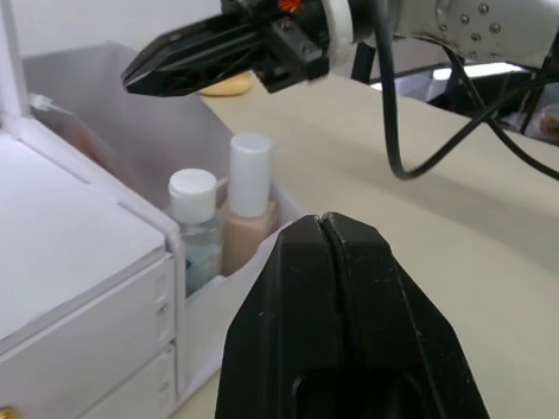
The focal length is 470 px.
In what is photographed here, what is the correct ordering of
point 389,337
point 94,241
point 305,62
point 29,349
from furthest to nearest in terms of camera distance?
point 305,62, point 94,241, point 29,349, point 389,337

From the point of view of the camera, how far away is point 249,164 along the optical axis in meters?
0.256

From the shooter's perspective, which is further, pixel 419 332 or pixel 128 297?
pixel 128 297

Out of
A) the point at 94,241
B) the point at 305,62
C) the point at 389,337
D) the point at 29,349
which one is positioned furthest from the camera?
the point at 305,62

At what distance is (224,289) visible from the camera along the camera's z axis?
24.9cm

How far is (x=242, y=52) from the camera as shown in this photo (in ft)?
0.802

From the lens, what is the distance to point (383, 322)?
0.064 meters

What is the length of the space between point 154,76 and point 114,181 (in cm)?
6.8

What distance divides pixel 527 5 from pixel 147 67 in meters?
0.192

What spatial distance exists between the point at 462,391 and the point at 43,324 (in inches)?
5.07

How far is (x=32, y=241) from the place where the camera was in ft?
0.557

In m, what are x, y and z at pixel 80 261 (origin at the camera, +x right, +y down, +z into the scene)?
(-0.070, 0.018, 0.164)

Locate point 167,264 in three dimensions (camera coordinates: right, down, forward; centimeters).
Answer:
(-4.3, 2.1, 18.4)

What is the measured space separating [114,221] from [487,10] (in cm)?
20.8

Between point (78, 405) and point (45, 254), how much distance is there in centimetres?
5.6

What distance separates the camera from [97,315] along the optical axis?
162 mm

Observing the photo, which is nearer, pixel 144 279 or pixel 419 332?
pixel 419 332

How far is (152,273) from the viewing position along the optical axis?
0.585ft

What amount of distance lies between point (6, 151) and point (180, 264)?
4.09 inches

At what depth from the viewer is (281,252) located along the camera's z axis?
76 millimetres

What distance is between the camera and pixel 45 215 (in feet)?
0.600

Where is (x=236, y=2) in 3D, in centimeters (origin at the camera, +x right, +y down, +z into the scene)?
(-2.3, -11.2, 24.9)
